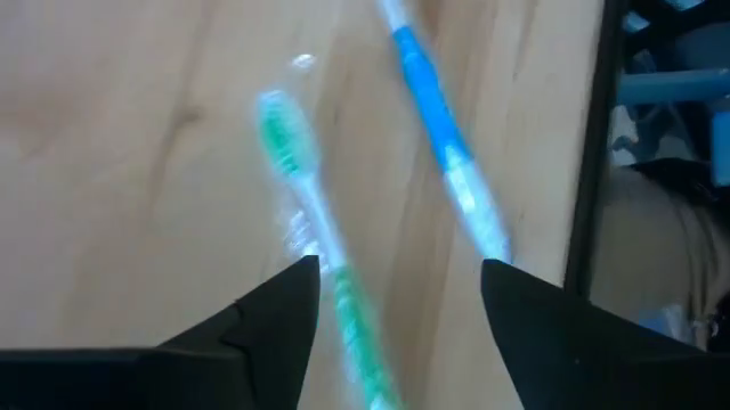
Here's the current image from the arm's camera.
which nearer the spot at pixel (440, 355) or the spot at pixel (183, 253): The spot at pixel (183, 253).
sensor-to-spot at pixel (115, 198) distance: 0.111 m.
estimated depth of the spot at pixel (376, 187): 0.145 m.
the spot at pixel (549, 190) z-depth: 0.181 m.
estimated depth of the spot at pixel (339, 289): 0.137 m.
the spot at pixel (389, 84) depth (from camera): 0.149 m.
